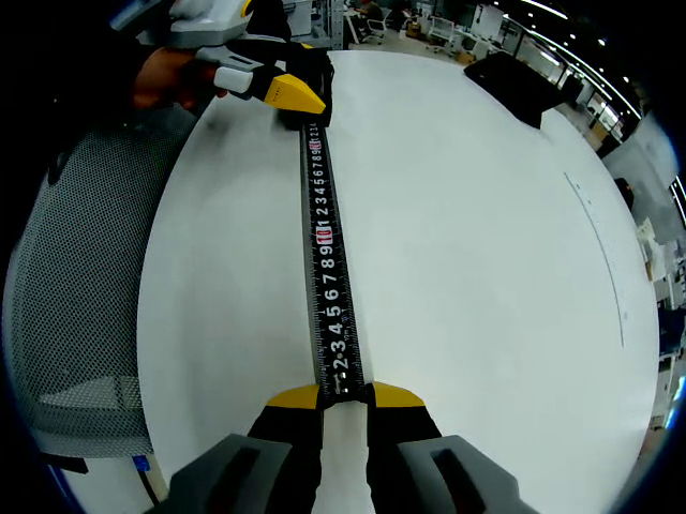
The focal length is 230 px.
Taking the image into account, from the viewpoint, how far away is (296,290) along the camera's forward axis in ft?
0.485

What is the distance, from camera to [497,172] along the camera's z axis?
19.0 centimetres

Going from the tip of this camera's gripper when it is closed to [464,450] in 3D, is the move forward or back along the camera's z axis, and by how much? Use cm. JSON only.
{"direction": "back", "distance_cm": 8.0}

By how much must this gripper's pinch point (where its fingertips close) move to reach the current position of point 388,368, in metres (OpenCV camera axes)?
(0.023, -0.002, 0.006)

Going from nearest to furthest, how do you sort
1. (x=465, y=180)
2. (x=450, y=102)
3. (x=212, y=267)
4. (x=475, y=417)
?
1. (x=475, y=417)
2. (x=212, y=267)
3. (x=465, y=180)
4. (x=450, y=102)

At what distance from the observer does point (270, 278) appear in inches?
5.93

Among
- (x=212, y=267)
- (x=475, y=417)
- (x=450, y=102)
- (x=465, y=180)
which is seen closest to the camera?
(x=475, y=417)

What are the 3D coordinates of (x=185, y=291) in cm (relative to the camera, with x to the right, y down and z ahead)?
(-12.6, 1.5, 14.7)

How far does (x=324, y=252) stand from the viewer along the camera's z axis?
0.439 ft

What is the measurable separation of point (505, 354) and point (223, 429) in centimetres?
21.1

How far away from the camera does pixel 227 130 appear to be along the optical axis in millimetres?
216

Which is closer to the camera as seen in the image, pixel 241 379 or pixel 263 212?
pixel 241 379

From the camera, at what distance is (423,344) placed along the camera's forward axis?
0.136 meters

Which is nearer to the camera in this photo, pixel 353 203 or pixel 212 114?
pixel 353 203

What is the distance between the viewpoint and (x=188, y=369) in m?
0.127

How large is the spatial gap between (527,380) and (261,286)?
0.220 metres

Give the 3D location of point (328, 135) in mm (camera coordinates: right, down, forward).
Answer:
(-18, -140, 202)

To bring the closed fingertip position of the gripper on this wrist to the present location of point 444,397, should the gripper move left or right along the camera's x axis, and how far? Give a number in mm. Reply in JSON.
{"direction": "right", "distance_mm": 61}

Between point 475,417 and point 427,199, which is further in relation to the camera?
point 427,199

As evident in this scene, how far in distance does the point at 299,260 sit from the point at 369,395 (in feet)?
0.325

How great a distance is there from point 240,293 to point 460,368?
0.160 meters

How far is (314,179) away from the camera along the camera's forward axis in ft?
0.511

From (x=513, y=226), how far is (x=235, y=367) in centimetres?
25.7

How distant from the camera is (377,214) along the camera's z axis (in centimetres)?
16.7

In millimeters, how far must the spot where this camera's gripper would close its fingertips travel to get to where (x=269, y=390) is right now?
55

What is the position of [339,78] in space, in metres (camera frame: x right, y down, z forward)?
(-0.010, -0.305, 0.260)

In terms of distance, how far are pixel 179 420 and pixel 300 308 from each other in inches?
5.48
